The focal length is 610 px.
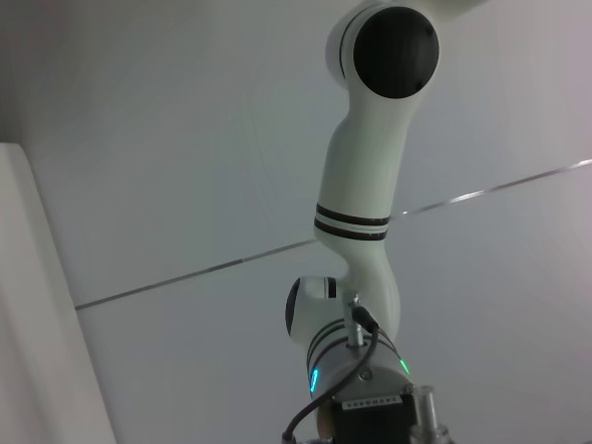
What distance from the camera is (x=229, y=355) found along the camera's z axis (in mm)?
794

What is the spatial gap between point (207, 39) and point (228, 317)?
34.7cm

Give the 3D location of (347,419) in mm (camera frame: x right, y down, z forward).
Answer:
(32, 124, 383)

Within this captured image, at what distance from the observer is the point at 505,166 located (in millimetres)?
824

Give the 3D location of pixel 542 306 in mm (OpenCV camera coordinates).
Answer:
(350, 120, 869)

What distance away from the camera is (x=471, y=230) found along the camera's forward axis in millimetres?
834

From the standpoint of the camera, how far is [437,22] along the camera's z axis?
1.431 feet

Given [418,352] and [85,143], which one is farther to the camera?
[418,352]

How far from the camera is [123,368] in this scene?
0.774 m

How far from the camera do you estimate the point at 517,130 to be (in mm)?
816

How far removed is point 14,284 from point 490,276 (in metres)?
0.602

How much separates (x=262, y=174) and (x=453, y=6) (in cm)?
37.8

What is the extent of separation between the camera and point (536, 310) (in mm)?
868

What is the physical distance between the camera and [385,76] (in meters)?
0.424

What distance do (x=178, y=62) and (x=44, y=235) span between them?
25.1cm

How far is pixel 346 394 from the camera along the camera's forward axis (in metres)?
0.394

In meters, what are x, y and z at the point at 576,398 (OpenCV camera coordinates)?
(0.408, 0.257, 0.894)

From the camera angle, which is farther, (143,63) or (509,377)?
(509,377)

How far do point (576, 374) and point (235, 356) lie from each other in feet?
1.630

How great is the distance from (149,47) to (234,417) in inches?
18.77

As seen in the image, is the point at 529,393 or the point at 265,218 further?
the point at 529,393
